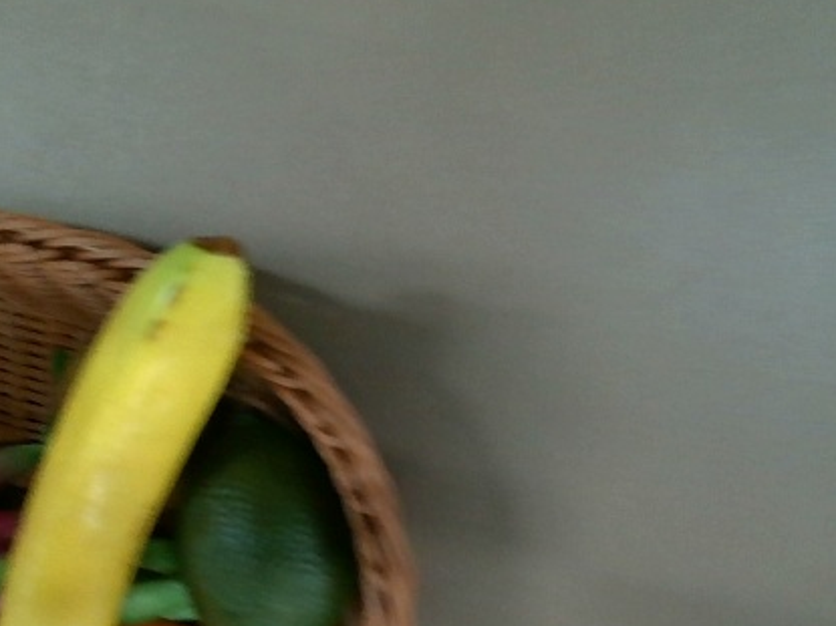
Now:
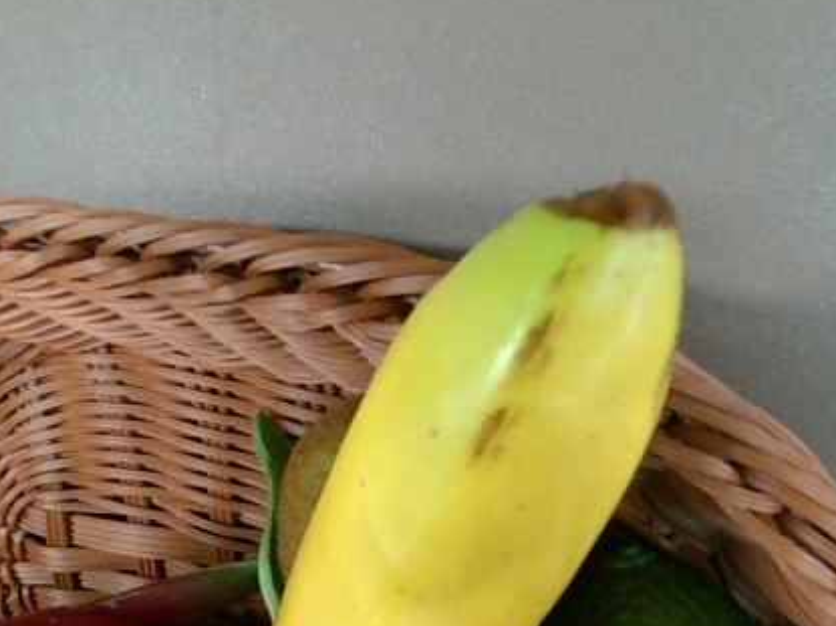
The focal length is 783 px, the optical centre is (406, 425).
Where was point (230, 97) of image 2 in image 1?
[48, 133]
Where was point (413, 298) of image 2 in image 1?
[135, 271]
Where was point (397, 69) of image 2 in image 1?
[157, 134]
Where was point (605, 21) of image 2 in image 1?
[276, 128]
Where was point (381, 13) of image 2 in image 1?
[149, 99]
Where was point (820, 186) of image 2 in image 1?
[384, 236]
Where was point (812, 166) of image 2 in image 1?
[380, 225]
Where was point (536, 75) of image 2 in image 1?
[238, 152]
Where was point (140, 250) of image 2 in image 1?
out of view
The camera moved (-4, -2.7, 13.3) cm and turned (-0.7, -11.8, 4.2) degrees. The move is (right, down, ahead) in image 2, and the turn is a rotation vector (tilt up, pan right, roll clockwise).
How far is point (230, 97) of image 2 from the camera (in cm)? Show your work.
Same point in image 1: (48, 133)
Lens distortion: small
Corrected for the turn = (48, 133) rotated by (0.7, 11.8, -4.2) degrees = (209, 163)
Shift in y = 163 - 97 = 66 px
Pixels from centre = 163 - 425 = -262 px
Depth = (focal length * move down - pixels from centre * move ahead) / shift = (783 * (-2.7) - (-262) * 13.3) / 66 = (-2114.1 - (-3484.6)) / 66 = 1370.5 / 66 = 20.8 cm
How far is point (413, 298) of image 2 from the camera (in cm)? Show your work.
Same point in image 1: (135, 271)
Lens distortion: small
Corrected for the turn = (135, 271) rotated by (0.7, 11.8, -4.2) degrees = (295, 282)
Shift in x = 295 - 413 = -118 px
Pixels from centre = 295 - 406 = -111 px
Depth = (focal length * move right - pixels from centre * move ahead) / shift = (783 * (-4) - (-111) * 13.3) / (-118) = (-3132 - (-1476.3)) / (-118) = -1655.7 / (-118) = 14.0 cm
